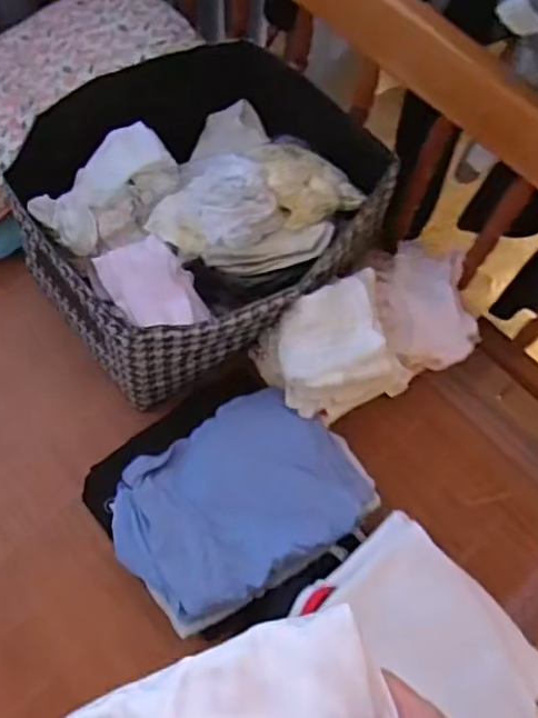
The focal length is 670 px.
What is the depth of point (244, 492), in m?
0.716
